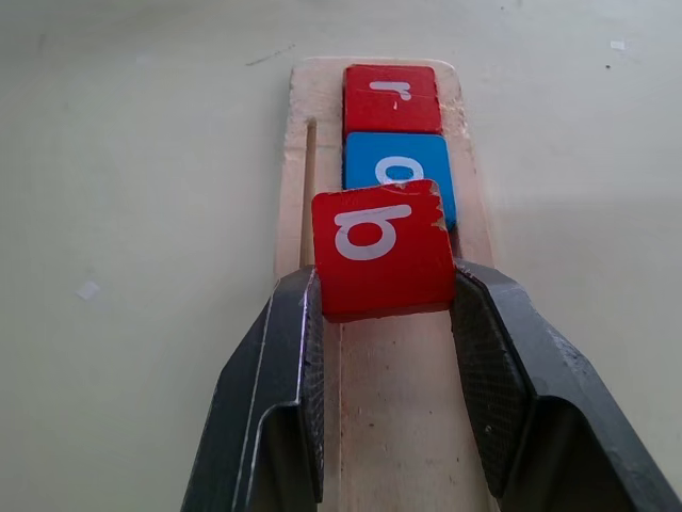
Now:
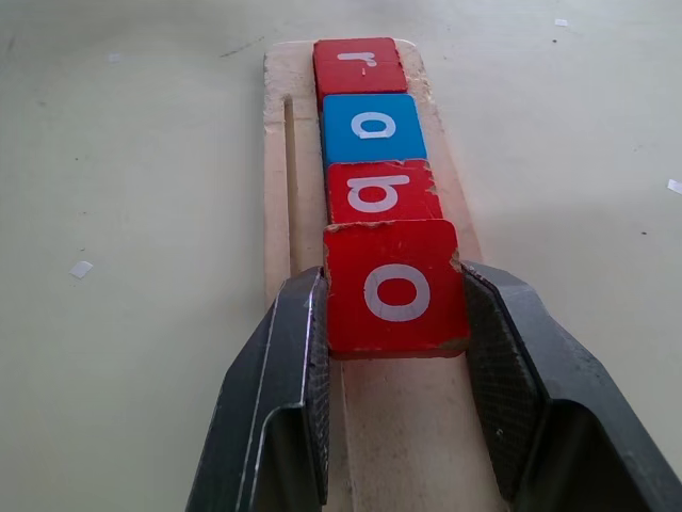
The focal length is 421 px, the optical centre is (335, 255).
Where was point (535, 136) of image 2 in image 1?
[576, 177]
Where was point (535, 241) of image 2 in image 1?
[563, 300]
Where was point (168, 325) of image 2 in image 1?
[168, 360]
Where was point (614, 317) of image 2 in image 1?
[643, 395]
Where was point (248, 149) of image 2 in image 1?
[267, 170]
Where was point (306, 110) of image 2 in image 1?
[330, 136]
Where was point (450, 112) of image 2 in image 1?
[485, 143]
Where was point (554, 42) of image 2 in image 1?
[607, 67]
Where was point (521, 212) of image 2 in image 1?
[551, 265]
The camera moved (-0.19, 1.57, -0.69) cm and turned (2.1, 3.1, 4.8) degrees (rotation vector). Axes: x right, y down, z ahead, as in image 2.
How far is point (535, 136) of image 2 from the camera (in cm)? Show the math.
Same point in image 1: (576, 177)
Lens distortion: small
With the camera's turn undone = (576, 177) rotated by (-2.1, -3.1, -4.8) degrees = (539, 177)
Shift in y = 177 - 136 = 41 px
Pixels from centre = 177 - 255 = -78 px
Depth = (focal length * move down - pixels from centre * move ahead) / shift = (421 * 1.57 - (-78) * (-0.69)) / 41 = (660.97 - 53.82) / 41 = 607.15 / 41 = 14.8 cm
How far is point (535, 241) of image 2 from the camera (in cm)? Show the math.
Same point in image 1: (563, 300)
Lens distortion: small
With the camera's turn undone = (563, 300) rotated by (-2.1, -3.1, -4.8) degrees = (539, 296)
Shift in y = 296 - 241 = 55 px
Pixels from centre = 296 - 255 = 41 px
Depth = (focal length * move down - pixels from centre * move ahead) / shift = (421 * 1.57 - 41 * (-0.69)) / 55 = (660.97 - (-28.29)) / 55 = 689.26 / 55 = 12.5 cm
